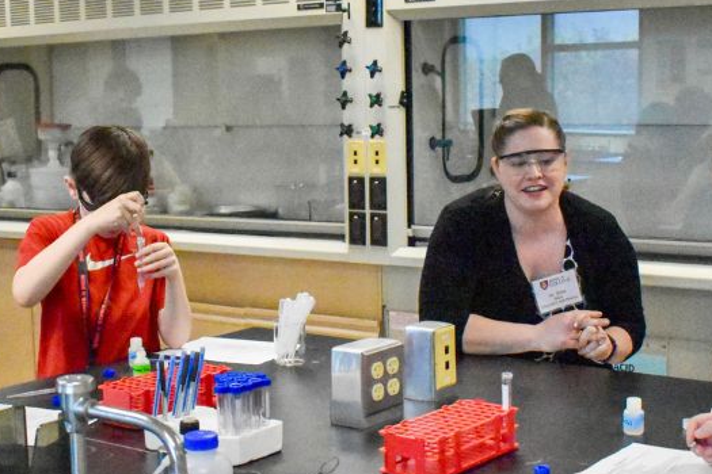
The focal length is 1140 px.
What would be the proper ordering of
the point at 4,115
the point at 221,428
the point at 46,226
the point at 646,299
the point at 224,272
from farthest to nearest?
the point at 4,115
the point at 224,272
the point at 646,299
the point at 46,226
the point at 221,428

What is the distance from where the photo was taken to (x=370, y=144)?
420 cm

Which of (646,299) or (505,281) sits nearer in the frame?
(505,281)

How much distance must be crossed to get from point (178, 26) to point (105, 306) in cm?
227

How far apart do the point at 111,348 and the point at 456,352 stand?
80 centimetres

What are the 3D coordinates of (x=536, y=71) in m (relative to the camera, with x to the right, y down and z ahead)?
(0.66, -0.61, 4.17)

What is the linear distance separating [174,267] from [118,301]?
151 mm

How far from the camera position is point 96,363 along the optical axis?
2632 mm

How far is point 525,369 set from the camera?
2546mm

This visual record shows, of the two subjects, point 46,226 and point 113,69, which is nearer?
point 46,226

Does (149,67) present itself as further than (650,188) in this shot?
Yes

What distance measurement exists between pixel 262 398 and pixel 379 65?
235 cm

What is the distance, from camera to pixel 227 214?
4921 millimetres

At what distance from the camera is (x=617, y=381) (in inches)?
95.8

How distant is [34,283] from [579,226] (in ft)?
4.16

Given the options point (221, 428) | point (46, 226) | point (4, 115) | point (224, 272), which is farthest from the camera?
point (4, 115)

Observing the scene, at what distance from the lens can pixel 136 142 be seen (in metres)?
2.62

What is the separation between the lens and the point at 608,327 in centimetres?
271

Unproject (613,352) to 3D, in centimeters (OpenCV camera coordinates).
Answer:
(60, 27, 264)

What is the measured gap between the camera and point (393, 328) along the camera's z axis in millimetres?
3974

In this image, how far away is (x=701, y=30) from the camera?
3828 millimetres

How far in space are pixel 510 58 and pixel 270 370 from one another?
2028mm

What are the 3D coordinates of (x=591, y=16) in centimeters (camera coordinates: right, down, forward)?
(83, -78, 402)
